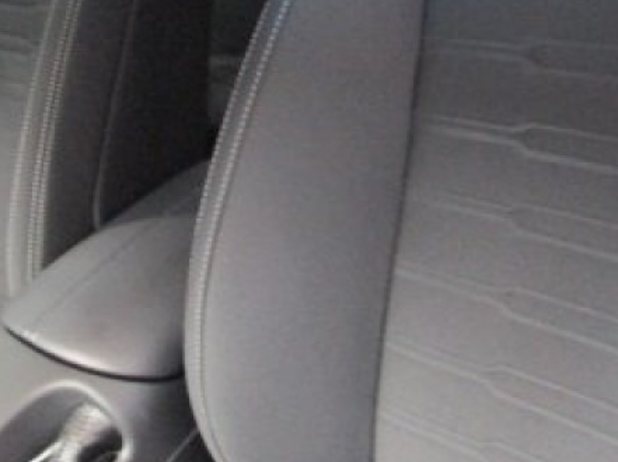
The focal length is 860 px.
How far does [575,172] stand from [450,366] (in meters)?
0.18

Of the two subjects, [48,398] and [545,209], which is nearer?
[545,209]

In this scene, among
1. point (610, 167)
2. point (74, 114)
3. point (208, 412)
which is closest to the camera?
point (610, 167)

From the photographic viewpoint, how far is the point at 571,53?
1.99ft

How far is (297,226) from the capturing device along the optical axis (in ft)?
2.26

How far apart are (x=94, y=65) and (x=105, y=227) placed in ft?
0.60

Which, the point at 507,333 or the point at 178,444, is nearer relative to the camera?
the point at 507,333

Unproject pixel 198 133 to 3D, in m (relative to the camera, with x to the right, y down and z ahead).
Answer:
(-0.14, -0.13, 1.11)

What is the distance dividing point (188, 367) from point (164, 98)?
16.4 inches

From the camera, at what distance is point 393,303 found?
2.36 ft

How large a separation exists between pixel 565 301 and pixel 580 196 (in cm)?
8

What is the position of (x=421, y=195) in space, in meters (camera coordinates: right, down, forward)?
(0.09, -0.03, 0.69)

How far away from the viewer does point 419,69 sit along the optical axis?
2.24 feet

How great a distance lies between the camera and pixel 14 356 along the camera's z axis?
0.80 meters

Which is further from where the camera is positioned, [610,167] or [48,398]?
[48,398]

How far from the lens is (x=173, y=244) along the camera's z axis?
0.89m

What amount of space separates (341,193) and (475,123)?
0.12 metres

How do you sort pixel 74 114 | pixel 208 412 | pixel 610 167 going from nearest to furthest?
pixel 610 167 → pixel 208 412 → pixel 74 114

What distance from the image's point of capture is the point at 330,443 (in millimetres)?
743

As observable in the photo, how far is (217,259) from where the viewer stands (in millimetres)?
693

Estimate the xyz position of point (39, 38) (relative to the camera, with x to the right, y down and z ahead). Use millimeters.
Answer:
(-316, -226, 975)

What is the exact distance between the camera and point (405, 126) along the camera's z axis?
27.2 inches

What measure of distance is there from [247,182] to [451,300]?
19 cm
